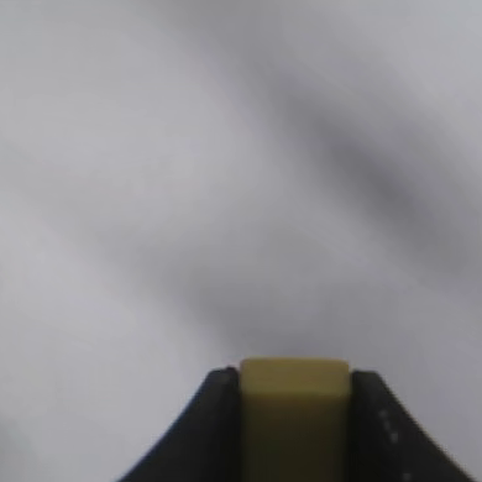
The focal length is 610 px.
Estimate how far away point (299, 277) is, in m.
0.20
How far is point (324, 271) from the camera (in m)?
0.20
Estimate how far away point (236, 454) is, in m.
0.11
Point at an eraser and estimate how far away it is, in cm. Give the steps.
Location: (292, 446)
Opposite edges: (242, 447), (345, 449)
Size in pixels = sqrt((345 - 242)^2 + (449 - 447)^2) = 103 px
True size ≈ 1.8 cm
Distance = focal length * true size / size in pixels = 610 * 1.8 / 103 = 10.7 cm
